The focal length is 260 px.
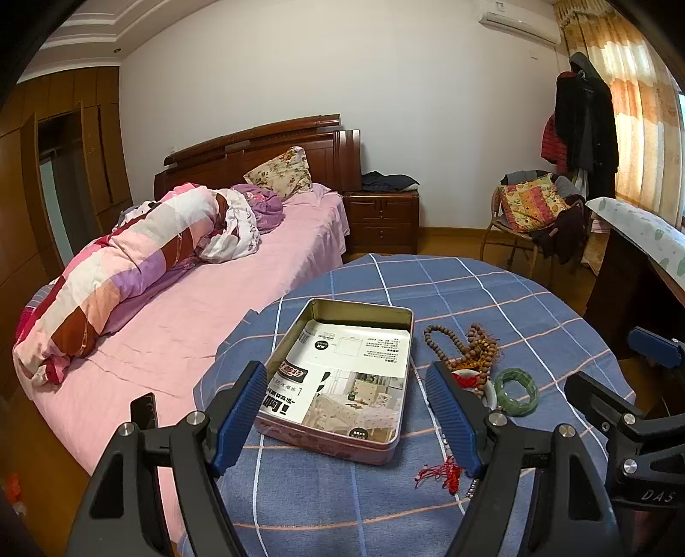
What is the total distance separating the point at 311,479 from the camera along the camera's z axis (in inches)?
7.86

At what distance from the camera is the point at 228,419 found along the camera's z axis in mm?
74

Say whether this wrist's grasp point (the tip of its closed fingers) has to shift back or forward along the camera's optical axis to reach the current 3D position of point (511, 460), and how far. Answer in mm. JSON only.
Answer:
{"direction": "back", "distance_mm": 78}

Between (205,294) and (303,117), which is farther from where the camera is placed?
(303,117)

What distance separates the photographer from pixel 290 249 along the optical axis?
104.9 centimetres

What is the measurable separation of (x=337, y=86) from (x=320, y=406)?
7.305 ft

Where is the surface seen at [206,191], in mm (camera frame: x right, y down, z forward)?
(-622, -471, 1008)

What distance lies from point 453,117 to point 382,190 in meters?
0.918

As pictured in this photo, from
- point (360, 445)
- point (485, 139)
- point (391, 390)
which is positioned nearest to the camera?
point (360, 445)

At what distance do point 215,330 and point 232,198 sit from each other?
81.3 cm

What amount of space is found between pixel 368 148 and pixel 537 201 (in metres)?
1.334

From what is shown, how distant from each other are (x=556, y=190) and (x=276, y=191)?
182.0cm

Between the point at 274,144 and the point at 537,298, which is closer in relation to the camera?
the point at 537,298

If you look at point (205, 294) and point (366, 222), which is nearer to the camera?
point (205, 294)

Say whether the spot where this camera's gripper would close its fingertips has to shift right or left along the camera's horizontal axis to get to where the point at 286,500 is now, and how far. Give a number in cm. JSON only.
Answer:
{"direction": "left", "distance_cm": 5.1}

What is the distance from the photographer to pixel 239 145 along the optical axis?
5.933 ft

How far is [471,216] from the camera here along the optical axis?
6.861 ft

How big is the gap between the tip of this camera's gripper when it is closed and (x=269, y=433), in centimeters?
16.5

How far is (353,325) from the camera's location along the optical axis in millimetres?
387

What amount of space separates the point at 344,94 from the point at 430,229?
1.370 metres

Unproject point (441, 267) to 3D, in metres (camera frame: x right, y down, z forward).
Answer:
(0.195, -0.058, 0.508)

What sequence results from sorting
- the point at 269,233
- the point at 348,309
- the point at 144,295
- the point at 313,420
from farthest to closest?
1. the point at 269,233
2. the point at 144,295
3. the point at 348,309
4. the point at 313,420

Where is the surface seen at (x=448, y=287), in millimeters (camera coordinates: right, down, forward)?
(188, -16, 454)

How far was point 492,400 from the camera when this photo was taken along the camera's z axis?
0.244m

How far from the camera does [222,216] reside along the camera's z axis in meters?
1.076

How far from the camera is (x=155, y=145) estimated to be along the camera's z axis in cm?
188.5

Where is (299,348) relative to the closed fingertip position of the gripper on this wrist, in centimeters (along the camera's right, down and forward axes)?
(-6.1, 3.6, 21.6)
